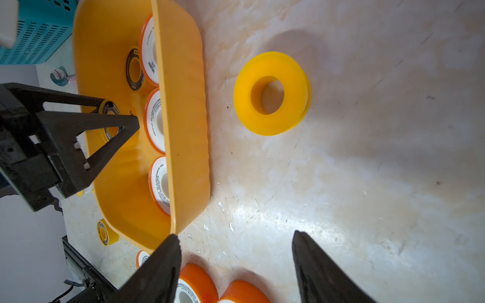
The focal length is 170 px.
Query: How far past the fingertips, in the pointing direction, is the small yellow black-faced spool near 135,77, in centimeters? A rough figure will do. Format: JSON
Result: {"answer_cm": 18}
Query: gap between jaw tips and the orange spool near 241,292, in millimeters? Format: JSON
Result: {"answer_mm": 134}
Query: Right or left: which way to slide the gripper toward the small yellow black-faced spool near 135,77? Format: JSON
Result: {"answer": "left"}
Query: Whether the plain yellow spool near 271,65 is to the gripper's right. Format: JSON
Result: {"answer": true}
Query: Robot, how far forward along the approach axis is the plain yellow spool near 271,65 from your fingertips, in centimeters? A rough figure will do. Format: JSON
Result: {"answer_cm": 8}
